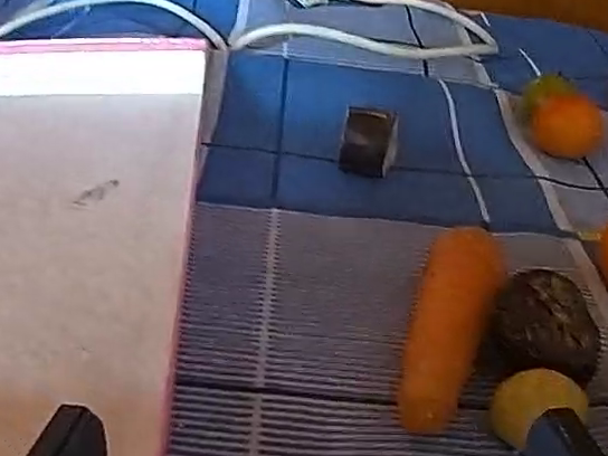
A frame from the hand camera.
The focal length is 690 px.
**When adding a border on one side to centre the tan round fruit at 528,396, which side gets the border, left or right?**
right

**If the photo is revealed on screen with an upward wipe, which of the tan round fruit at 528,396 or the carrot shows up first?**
the tan round fruit

